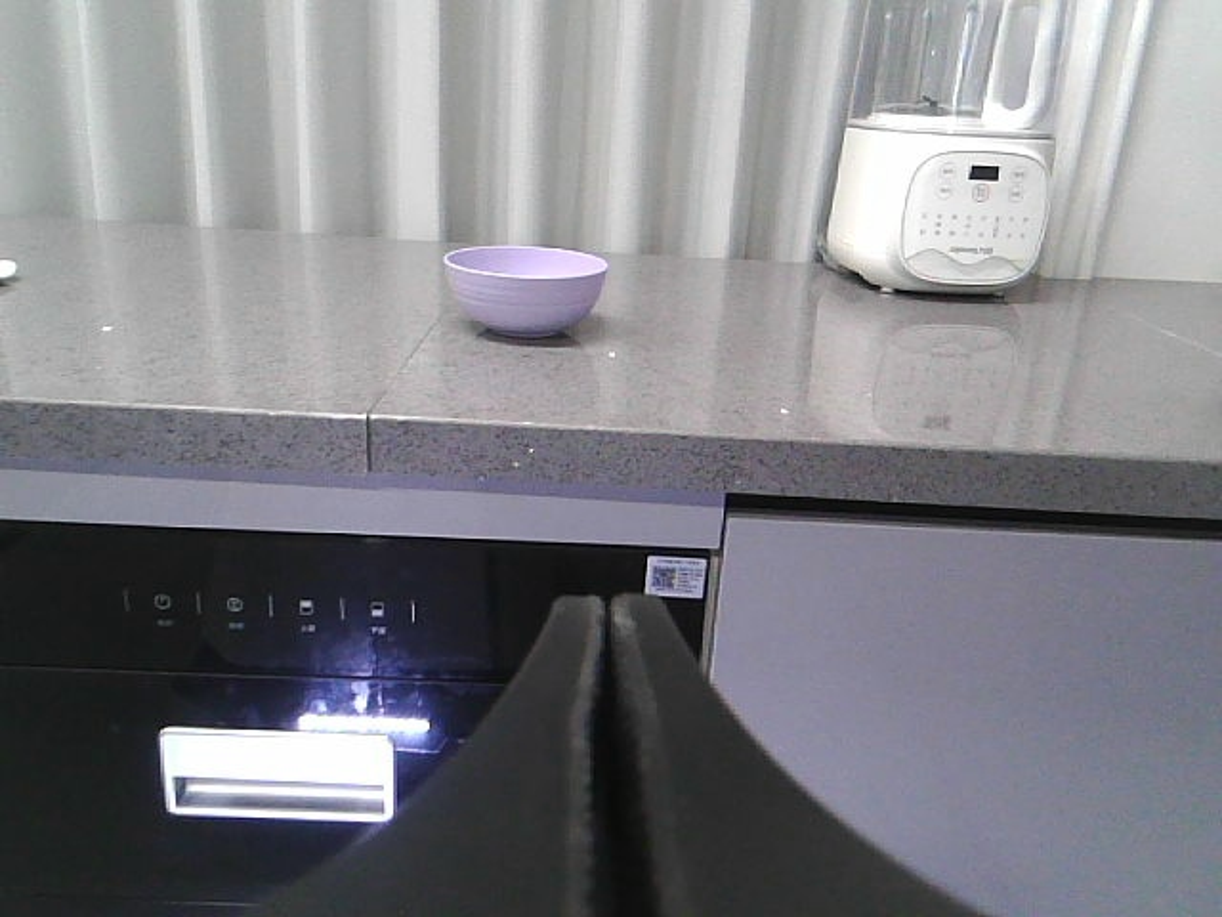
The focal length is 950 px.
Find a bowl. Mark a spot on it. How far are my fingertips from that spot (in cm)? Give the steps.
Where the fingertips would meet: at (612, 666), depth ≈ 12.0 cm
Bowl: at (527, 289), depth ≈ 72.5 cm
Ahead = object depth - fingertip depth = 72.5 - 12.0 = 60.5 cm
Right of the fingertips ≈ -6.4 cm
Down from the fingertips ≈ -13.7 cm
Straight-line distance = √(ahead² + right² + down²) = √(60.5² + (-6.4)² + (-13.7)²) = 62.4 cm
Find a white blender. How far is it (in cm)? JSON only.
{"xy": [953, 146], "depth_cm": 94.8}
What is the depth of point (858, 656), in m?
0.660
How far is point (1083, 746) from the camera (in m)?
0.688
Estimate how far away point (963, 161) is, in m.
0.949
